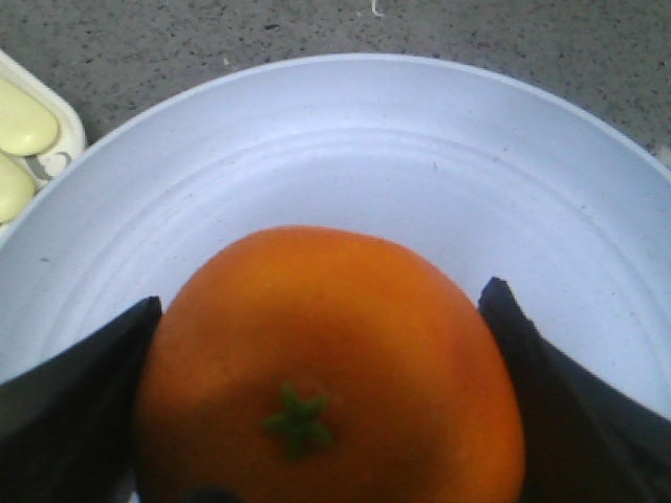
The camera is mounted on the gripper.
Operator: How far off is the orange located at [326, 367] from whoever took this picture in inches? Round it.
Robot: 3
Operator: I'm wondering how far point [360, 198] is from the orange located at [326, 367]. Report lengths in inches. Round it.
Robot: 4
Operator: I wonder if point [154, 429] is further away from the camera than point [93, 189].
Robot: No.
